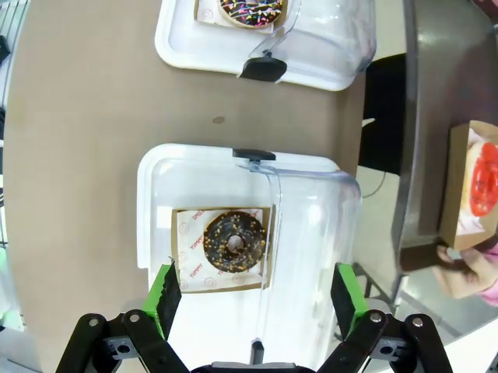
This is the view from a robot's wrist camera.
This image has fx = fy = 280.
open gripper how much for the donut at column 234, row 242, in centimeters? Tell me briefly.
The breadth of the donut at column 234, row 242 is about 9.0cm.

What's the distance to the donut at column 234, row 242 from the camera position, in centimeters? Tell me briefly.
The donut at column 234, row 242 lies at roughly 40.3cm from the camera.

